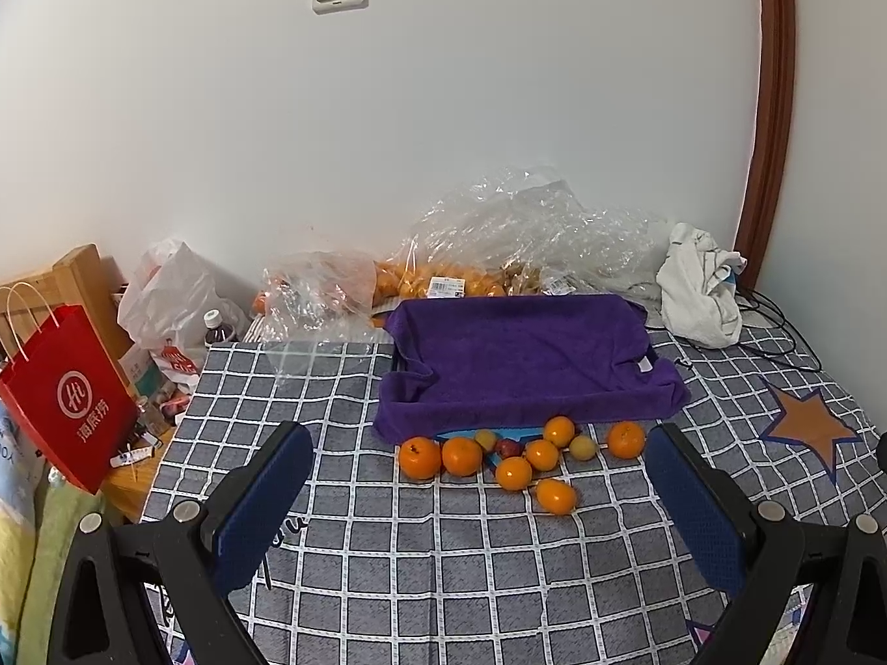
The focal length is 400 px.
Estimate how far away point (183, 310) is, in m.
0.539
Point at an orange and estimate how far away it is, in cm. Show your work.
Position in the image: (461, 454)
Endpoints: (441, 456), (482, 456)
Apparent span = 482 - 441 = 41 px
True span ≈ 3.9 cm
Depth = focal length · true span / apparent span = 400 · 3.9 / 41 = 38.0 cm
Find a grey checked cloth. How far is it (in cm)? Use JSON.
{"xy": [444, 592], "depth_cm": 26.6}
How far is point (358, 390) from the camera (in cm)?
46.0
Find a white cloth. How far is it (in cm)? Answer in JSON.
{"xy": [700, 310], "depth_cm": 51.2}
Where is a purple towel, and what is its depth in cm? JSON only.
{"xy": [487, 363], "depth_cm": 50.6}
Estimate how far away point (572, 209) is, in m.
0.661
